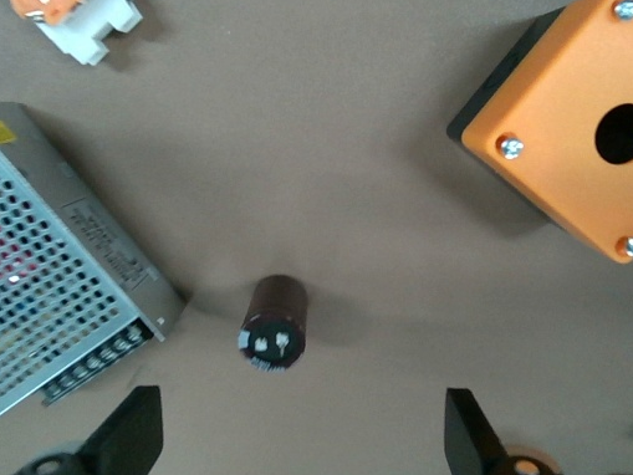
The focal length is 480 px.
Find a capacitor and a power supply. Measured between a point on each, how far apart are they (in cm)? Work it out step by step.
Capacitor: at (274, 321), depth ≈ 21.1 cm
Power supply: at (25, 251), depth ≈ 20.8 cm
Offset across the image ≈ 11.2 cm
Depth offset = 21.1 - 20.8 = 0.3 cm
Distance = √(offset across the image² + depth offset²) = √(11.2² + 0.3²) = 11.2 cm
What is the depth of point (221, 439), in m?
0.283
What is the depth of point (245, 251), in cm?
25.0
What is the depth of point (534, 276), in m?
0.256
